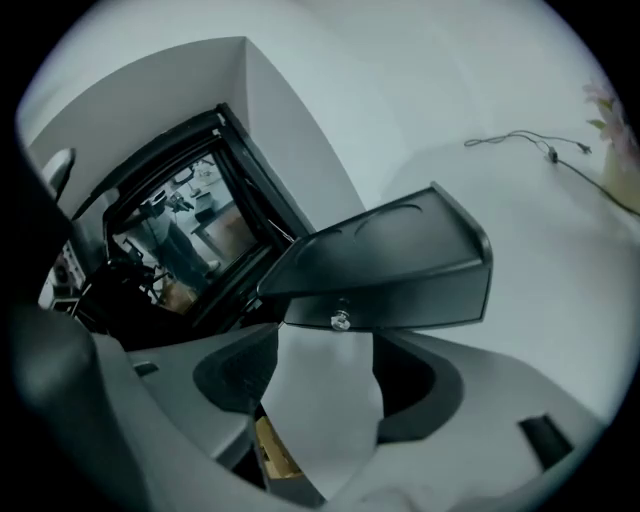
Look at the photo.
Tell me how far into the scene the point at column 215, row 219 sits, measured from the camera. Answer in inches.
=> around 38.6 in
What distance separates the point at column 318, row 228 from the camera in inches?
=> around 22.9 in
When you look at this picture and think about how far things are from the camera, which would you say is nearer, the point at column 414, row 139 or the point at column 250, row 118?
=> the point at column 250, row 118
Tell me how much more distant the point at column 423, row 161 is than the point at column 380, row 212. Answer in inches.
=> around 11.3 in
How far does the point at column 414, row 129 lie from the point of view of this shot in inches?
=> around 21.0 in
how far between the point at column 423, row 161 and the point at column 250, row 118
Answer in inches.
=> around 25.3 in
